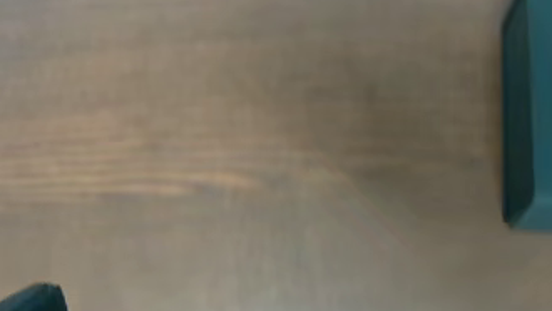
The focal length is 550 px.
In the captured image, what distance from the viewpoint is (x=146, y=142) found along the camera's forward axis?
0.477 meters

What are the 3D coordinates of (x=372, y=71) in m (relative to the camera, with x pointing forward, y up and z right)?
(0.473, 0.075, 0.085)

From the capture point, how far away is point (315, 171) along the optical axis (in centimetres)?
45.0

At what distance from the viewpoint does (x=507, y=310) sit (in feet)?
1.296

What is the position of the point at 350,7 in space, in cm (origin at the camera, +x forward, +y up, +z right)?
(49.7, 13.9, 7.0)

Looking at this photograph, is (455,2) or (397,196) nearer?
(397,196)

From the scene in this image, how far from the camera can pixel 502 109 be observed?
442 mm

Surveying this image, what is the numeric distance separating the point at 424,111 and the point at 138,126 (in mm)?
248

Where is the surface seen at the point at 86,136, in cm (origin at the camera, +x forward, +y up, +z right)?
(48.7, 1.8, -16.5)

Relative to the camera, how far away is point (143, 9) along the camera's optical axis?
0.525 metres

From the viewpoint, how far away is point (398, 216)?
428mm

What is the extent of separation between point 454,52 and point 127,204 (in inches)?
12.17

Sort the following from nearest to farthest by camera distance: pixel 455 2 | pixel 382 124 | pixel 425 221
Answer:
pixel 425 221 → pixel 382 124 → pixel 455 2

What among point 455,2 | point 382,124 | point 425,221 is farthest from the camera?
point 455,2

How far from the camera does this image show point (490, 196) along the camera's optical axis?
42.4 centimetres

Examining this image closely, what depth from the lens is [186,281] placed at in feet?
1.422

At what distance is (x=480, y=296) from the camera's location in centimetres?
40.1

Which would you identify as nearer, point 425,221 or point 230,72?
point 425,221

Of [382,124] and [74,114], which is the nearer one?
[382,124]

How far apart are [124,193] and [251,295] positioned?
137 mm

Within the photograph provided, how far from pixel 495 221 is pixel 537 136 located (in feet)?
0.309

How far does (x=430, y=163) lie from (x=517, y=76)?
3.80 inches

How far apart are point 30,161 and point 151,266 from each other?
0.484ft
